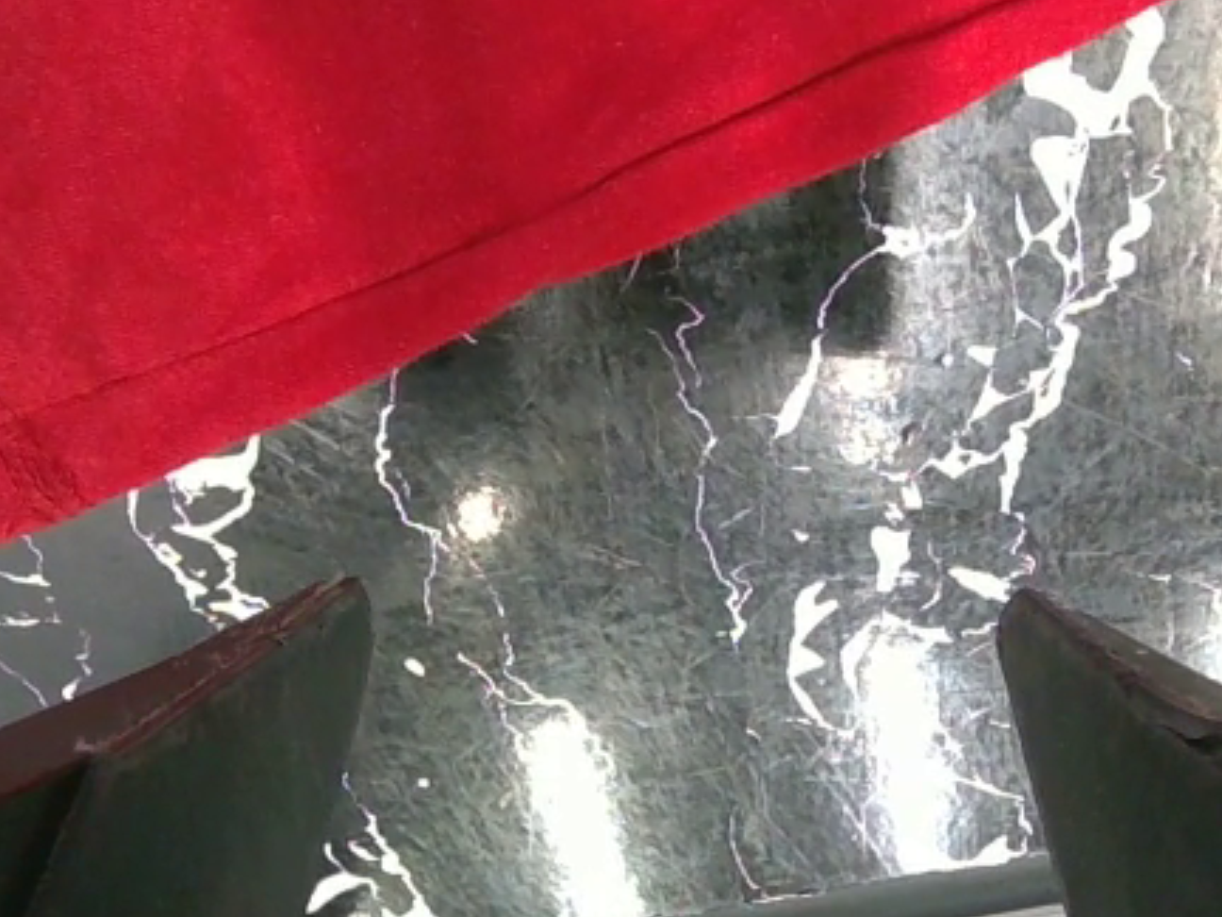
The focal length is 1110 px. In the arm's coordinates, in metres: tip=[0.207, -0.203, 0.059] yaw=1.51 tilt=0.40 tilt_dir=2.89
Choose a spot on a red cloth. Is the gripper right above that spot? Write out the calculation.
Red cloth: at (202, 97)
Going straight down, the gripper lands at: (665, 452)
Offset right in the picture: about -0.067 m
Offset up in the picture: about 0.060 m
Picture right, in the arm's axes = (cos(yaw), sin(yaw)) = (cos(1.51), sin(1.51)) = (0.061, 0.998)
Picture up, in the arm's axes = (-sin(yaw), cos(yaw)) = (-0.998, 0.061)
Move = offset right * picture right + offset up * picture up = -0.067 * (0.061, 0.998) + 0.060 * (-0.998, 0.061) = (-0.064, -0.063) m
Goal = tip + move = (0.207, -0.203) + (-0.064, -0.063) = (0.143, -0.266) m
Length of the move = sqrt((-0.064)^2 + (-0.063)^2) = 0.090 m
Lined up (within 0.02 m)? 0.090 >= 0.02, so no
